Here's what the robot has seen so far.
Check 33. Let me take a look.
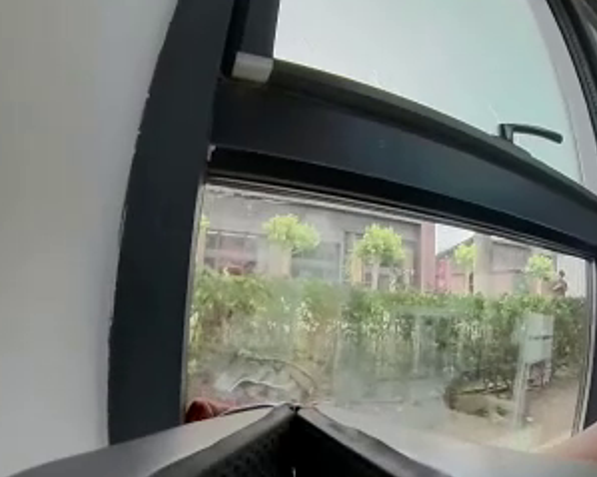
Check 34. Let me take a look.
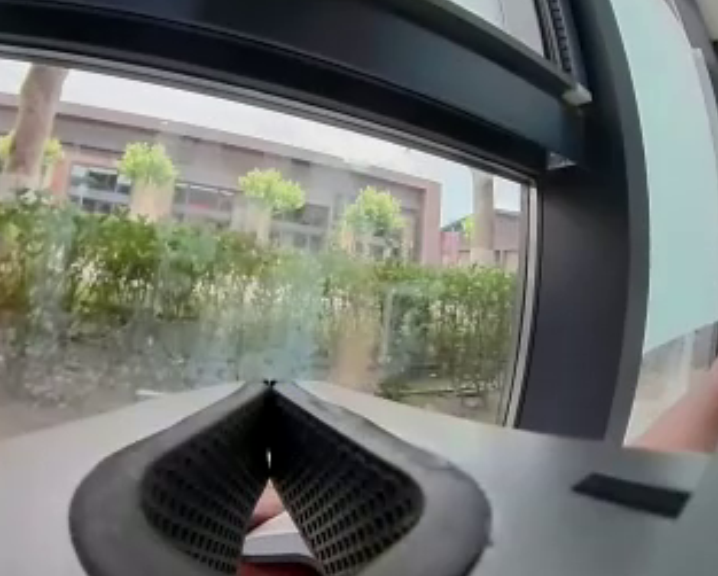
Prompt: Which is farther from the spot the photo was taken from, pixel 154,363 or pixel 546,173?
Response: pixel 546,173

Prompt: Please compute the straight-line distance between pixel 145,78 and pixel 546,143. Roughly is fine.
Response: ~39 cm

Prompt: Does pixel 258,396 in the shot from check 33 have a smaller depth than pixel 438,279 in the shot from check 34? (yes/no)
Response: yes

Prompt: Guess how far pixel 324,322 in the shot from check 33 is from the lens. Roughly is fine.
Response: ~37 cm

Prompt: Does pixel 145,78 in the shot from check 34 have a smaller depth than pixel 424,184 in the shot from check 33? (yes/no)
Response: yes

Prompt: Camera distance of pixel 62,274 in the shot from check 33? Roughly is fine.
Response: ~14 cm

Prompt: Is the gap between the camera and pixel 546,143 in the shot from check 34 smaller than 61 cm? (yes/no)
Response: yes

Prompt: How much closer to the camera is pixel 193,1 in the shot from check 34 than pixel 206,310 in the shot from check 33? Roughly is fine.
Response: 16 cm

